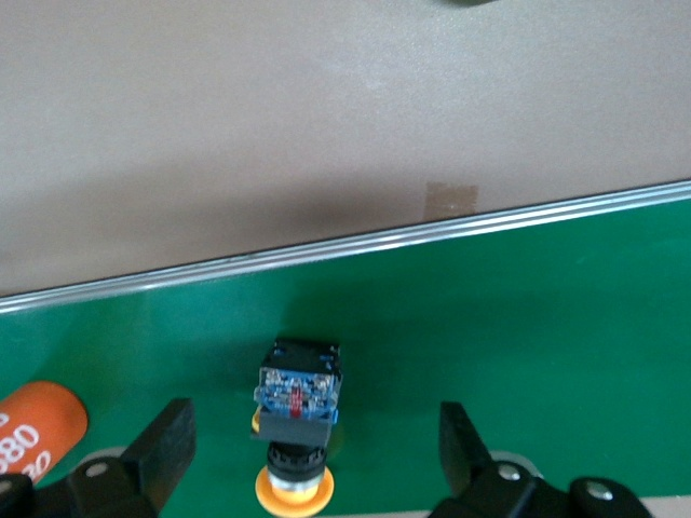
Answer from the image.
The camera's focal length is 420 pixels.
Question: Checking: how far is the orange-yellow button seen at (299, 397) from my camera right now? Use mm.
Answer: 182 mm from the camera.

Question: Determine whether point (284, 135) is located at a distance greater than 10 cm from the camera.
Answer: Yes

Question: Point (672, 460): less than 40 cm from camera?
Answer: Yes

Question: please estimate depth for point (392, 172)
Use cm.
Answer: That's 24.2 cm.

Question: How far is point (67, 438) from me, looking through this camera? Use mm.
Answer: It's about 221 mm away.

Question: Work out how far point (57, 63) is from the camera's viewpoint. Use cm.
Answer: Somewhere near 24.4 cm.

